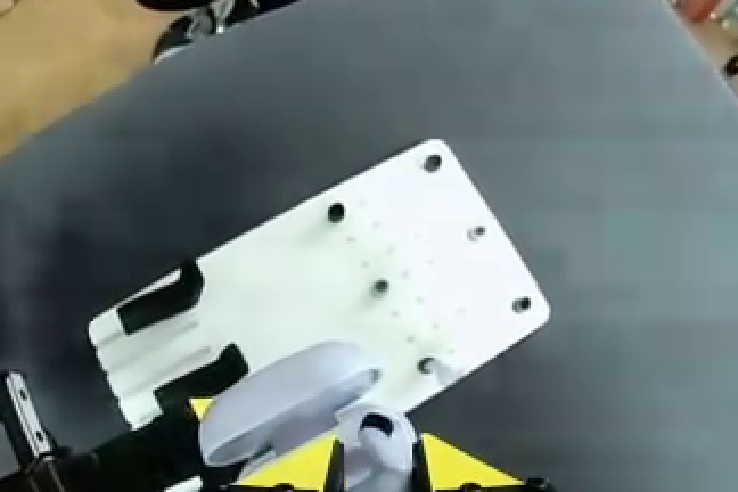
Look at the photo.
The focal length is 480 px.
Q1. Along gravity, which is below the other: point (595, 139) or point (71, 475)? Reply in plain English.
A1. Point (595, 139) is lower.

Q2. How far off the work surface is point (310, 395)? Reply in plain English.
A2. It's 21.2 centimeters up.

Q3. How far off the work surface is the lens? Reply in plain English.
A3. It's 32.6 centimeters up.

